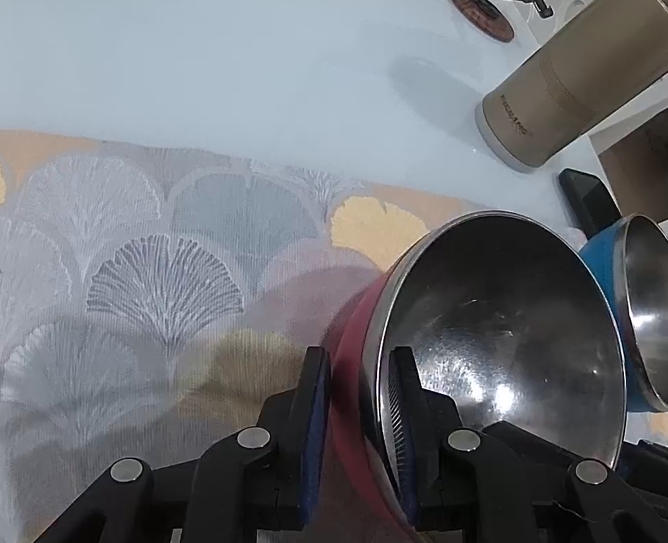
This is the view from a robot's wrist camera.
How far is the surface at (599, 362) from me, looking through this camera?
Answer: approximately 0.147 m
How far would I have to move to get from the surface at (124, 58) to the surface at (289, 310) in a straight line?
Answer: approximately 0.152 m
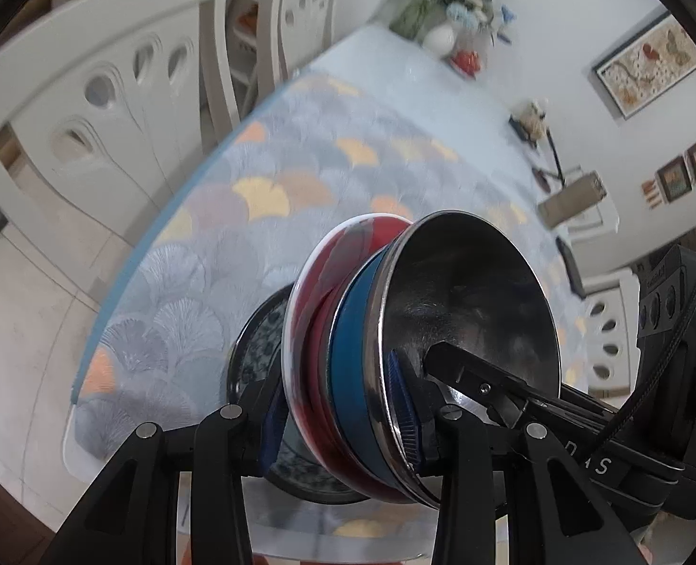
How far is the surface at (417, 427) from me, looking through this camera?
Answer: approximately 0.073 m
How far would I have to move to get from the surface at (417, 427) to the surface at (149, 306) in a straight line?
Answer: approximately 0.194 m
